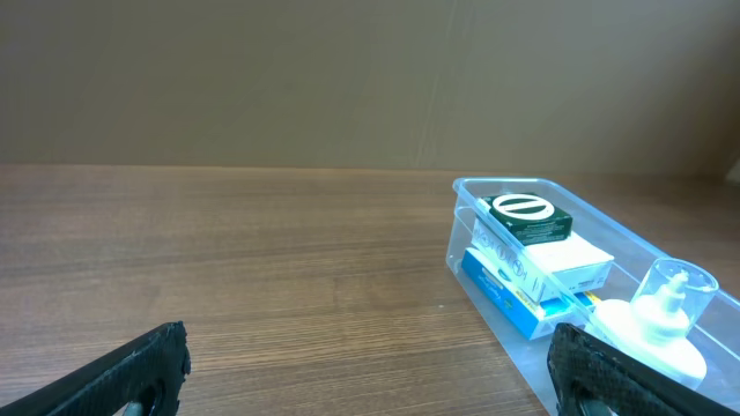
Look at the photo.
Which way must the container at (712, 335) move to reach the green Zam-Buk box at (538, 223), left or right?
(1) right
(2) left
2
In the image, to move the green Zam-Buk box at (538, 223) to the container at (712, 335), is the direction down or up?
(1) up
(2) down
2
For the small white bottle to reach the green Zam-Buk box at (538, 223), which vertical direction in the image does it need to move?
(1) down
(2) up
2
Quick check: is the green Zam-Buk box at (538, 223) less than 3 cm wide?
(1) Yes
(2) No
2
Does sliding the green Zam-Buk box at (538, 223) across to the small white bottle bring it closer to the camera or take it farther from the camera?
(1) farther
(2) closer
2
